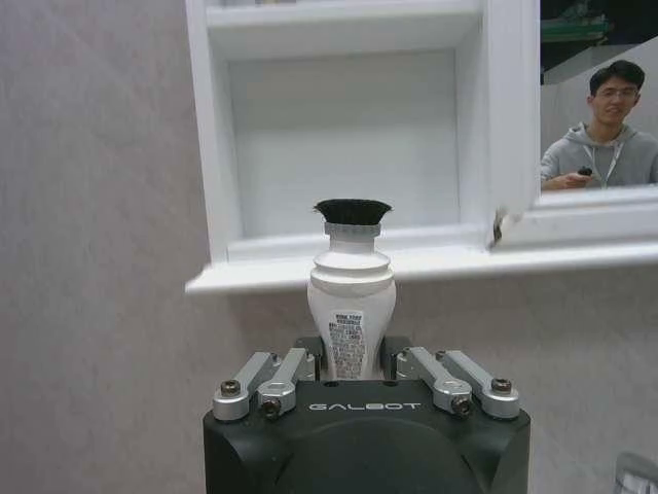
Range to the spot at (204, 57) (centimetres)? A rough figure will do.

39 cm

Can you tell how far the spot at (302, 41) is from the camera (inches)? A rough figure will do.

17 in

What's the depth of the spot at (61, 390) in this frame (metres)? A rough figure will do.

0.53 m

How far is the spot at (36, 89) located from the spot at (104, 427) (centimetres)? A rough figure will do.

44 cm

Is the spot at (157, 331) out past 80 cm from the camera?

no

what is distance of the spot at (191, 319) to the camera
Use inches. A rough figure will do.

21 in

